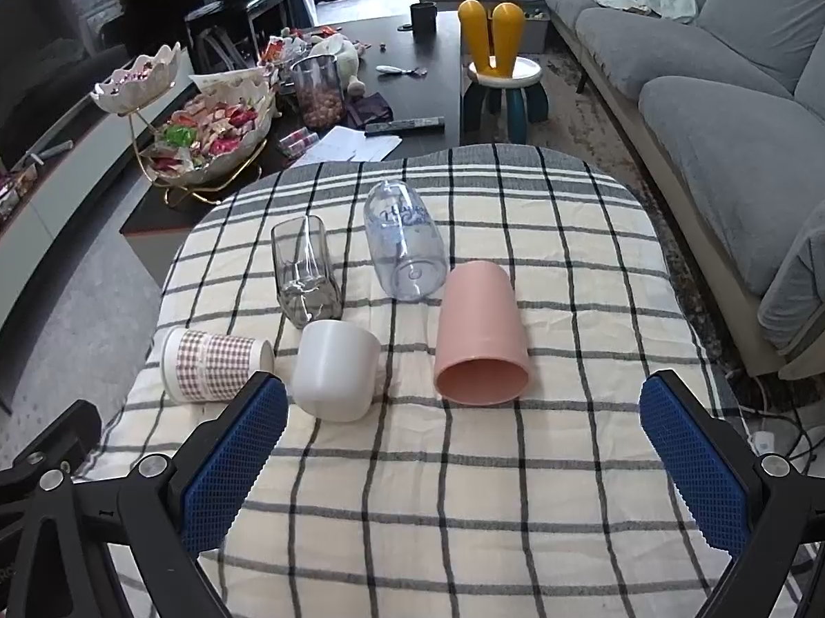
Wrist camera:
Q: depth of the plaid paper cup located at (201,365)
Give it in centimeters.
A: It's roughly 29.8 centimeters from the lens.
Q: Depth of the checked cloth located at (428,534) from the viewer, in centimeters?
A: Around 26.1 centimeters.
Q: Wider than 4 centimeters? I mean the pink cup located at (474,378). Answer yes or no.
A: Yes
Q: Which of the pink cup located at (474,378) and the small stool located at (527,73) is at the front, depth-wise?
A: Pretty sure it's the pink cup.
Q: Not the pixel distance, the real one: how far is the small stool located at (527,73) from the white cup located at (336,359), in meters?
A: Close to 1.319 meters.
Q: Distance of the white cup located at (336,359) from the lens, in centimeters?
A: The white cup located at (336,359) sits about 30.8 centimeters away.
